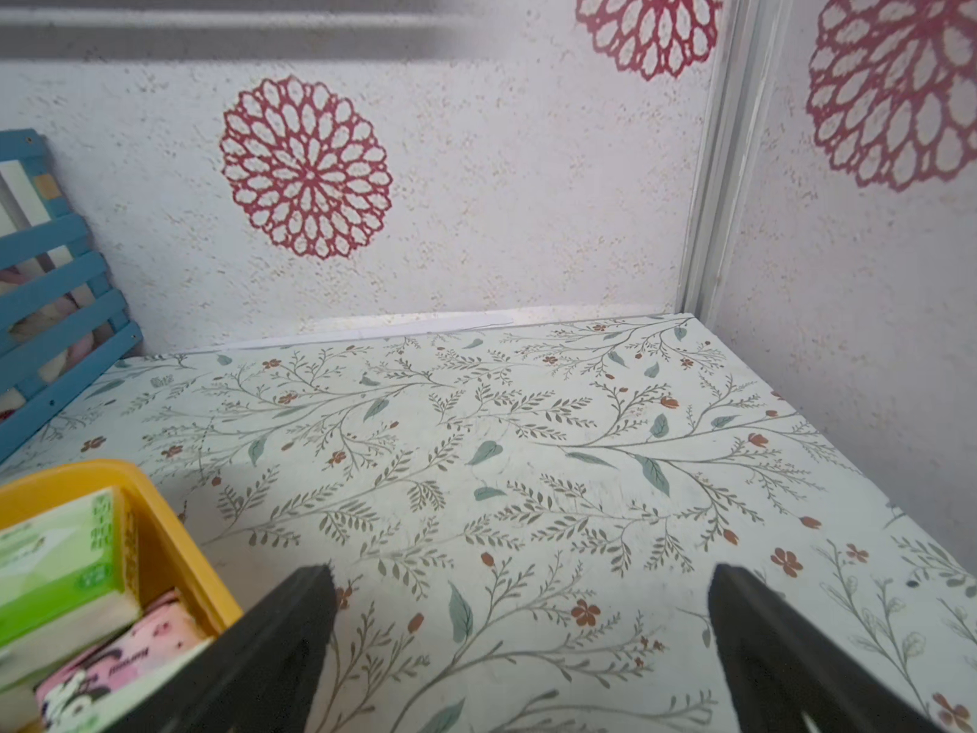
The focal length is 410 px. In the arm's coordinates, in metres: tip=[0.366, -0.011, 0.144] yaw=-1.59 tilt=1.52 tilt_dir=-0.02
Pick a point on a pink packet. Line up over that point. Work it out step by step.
Pink packet: at (165, 632)
Spot straight below the gripper: below the picture
Error right in the picture ≈ -0.169 m
Error up in the picture ≈ 0.049 m
Picture right, in the arm's axes = (cos(yaw), sin(yaw)) = (cos(-1.59), sin(-1.59)) = (-0.019, -1.000)
Picture up, in the arm's axes = (-sin(yaw), cos(yaw)) = (1.000, -0.019)
Move = error right × picture right + error up × picture up = -0.169 × (-0.019, -1.000) + 0.049 × (1.000, -0.019) = (0.052, 0.168) m
New position = tip + move = (0.366, -0.011) + (0.052, 0.168) = (0.418, 0.157) m
Distance to move = √(0.052² + 0.168²) = 0.176 m
Lined up before moving (within 0.02 m)? 0.176 ≥ 0.02, so no
